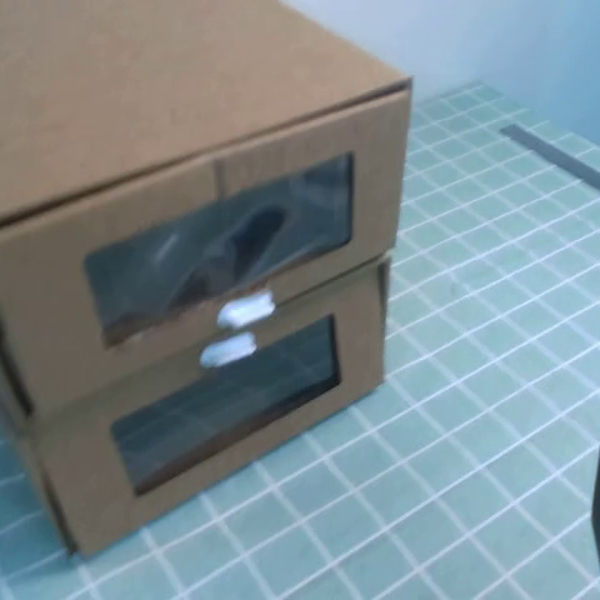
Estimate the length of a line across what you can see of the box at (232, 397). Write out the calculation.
Actual size ~ 26.7 cm
Edge pixels: (45, 499), (384, 316)
Size in pixels = sqrt((384 - 45)**2 + (499 - 316)**2) = 385 px
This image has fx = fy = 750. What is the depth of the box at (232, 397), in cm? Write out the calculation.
Depth = focal length * actual size / size in pixels = 750 * 26.7 / 385 = 52.0 cm
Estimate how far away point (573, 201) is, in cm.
86.6
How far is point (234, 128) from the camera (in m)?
0.425
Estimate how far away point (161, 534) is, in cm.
54.0
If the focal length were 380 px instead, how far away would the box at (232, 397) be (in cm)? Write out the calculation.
Depth = focal length * actual size / size in pixels = 380 * 26.7 / 385 = 26.4 cm
